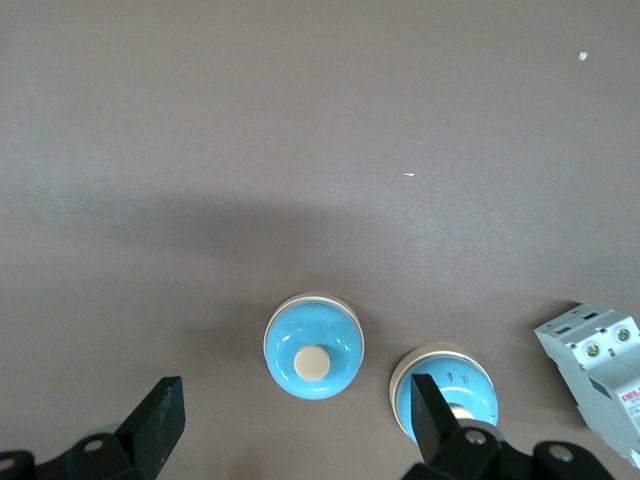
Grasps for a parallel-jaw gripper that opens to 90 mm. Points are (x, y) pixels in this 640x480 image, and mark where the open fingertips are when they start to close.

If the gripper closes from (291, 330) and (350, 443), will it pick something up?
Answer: No

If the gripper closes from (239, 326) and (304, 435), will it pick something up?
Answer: No

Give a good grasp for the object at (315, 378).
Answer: [[249, 326], [379, 356]]

